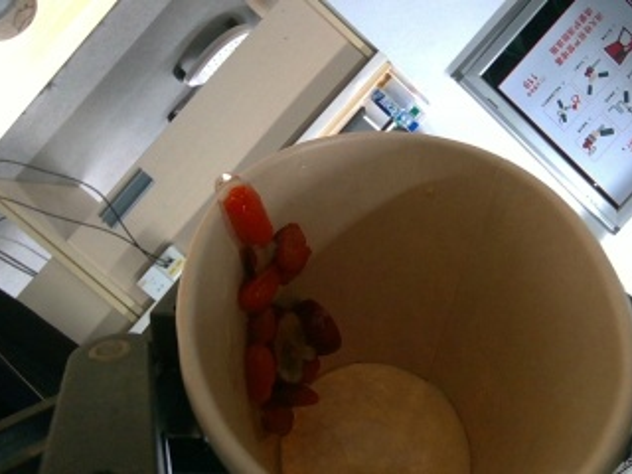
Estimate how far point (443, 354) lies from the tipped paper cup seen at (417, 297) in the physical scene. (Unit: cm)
2.5 cm
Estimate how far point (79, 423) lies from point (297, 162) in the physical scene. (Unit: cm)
6.2 cm
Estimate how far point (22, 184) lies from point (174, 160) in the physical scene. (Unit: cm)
58.8 cm
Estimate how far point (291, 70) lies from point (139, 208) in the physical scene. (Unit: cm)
67.9 cm
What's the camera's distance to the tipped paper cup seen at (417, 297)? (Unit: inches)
5.5 in
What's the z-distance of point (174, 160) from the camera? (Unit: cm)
144.3 cm
